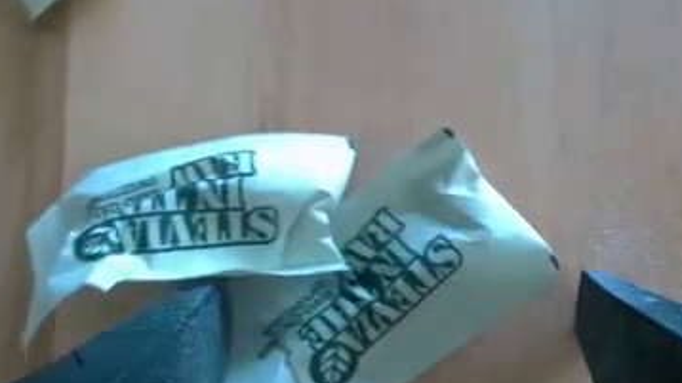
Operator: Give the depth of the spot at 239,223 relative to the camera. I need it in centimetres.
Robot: It's roughly 9.7cm from the lens.
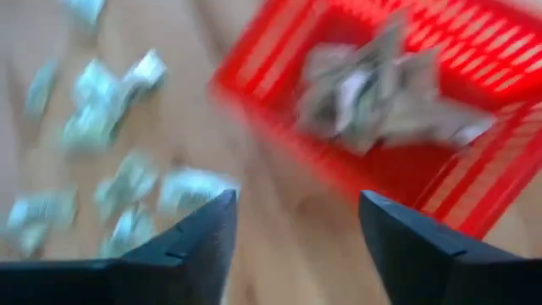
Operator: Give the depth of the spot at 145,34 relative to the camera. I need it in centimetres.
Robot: It's roughly 23.5cm from the lens.
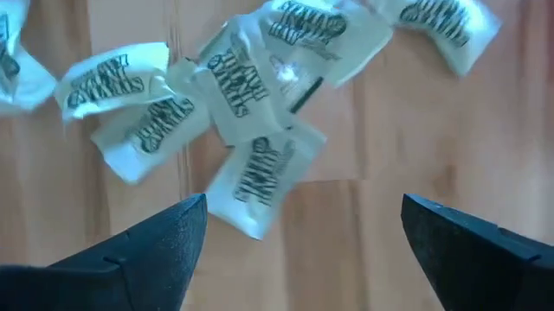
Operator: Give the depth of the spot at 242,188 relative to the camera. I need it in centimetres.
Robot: It's roughly 13.5cm from the lens.
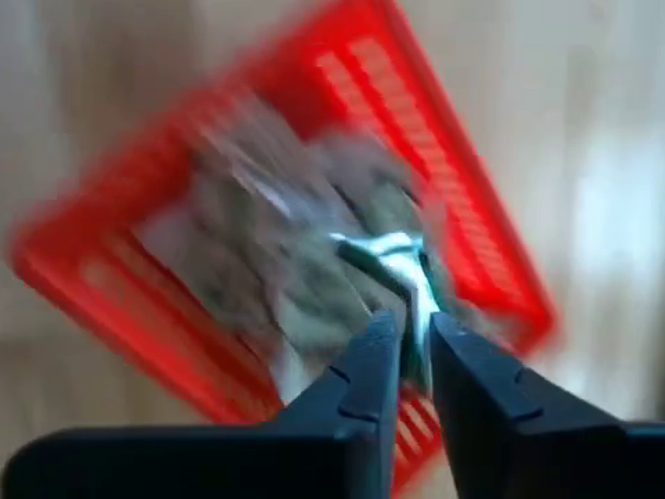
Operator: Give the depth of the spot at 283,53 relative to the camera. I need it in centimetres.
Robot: It's roughly 16.1cm from the lens.
